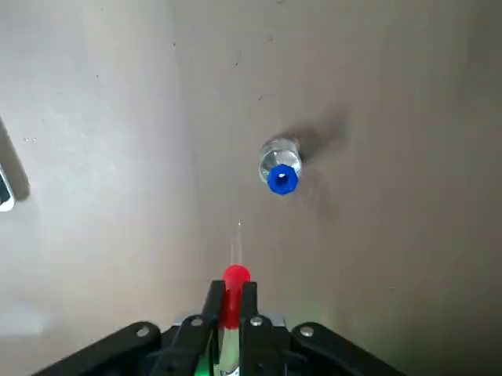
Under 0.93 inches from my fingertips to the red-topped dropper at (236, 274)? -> Yes
